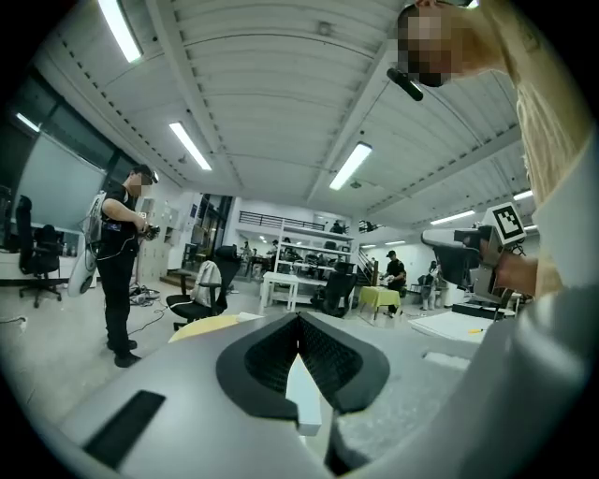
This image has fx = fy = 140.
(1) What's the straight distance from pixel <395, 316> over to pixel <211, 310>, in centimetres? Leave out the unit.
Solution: 406.4
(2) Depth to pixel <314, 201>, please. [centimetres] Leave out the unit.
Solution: 378.7
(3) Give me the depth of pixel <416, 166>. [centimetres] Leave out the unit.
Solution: 186.6
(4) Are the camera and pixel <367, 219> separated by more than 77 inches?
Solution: yep
